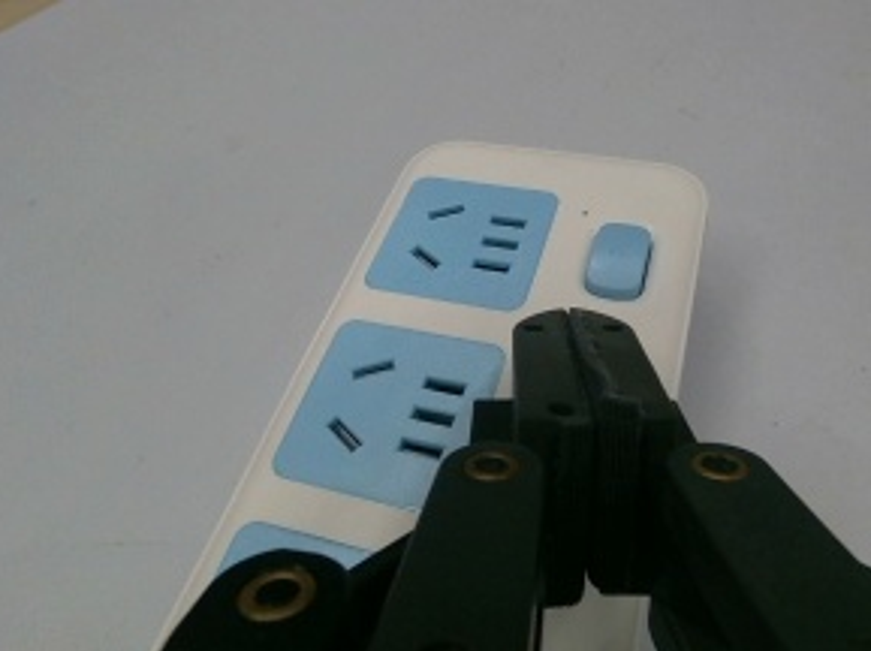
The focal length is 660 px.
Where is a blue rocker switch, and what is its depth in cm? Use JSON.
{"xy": [616, 269], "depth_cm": 12.9}
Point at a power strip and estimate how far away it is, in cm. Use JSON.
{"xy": [519, 233], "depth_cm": 13.9}
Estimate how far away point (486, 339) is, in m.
0.125
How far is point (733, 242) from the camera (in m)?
0.169
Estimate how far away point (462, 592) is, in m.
0.056
